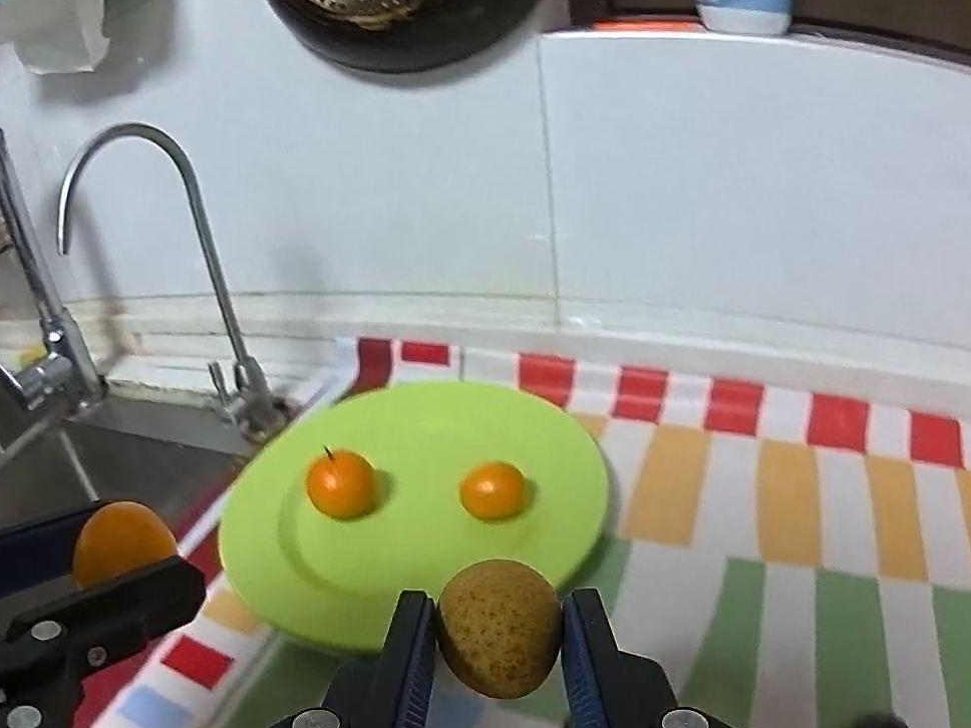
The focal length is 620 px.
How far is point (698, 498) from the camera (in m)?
0.34
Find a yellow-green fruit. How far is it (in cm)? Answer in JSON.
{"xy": [497, 610], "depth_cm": 11.2}
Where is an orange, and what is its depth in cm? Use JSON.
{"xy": [123, 537], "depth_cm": 13.8}
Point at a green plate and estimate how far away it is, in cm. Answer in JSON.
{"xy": [307, 574], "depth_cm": 30.9}
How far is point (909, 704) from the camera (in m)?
0.21
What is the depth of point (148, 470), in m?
0.45
